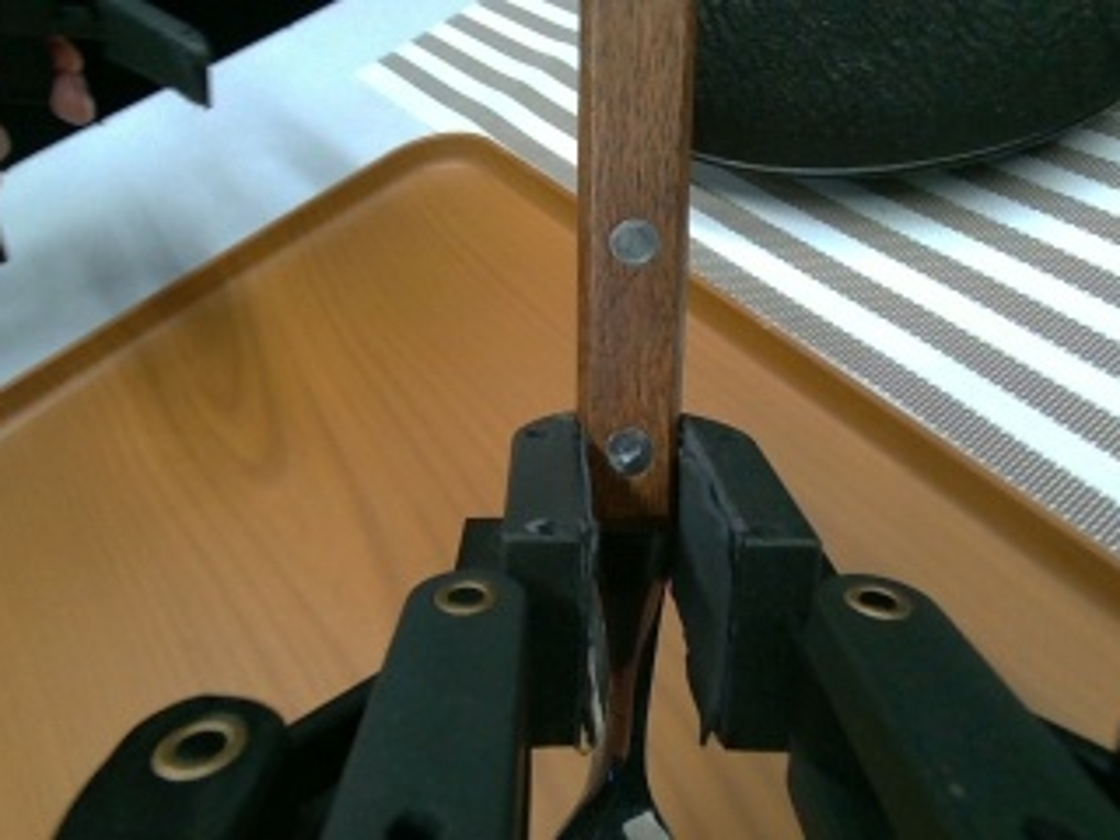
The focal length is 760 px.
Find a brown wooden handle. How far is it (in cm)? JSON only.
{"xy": [649, 180], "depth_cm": 8.4}
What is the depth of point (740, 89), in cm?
30.5
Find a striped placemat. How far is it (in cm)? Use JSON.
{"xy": [1044, 292], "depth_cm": 22.6}
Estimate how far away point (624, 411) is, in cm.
8.7
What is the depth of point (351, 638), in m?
0.20
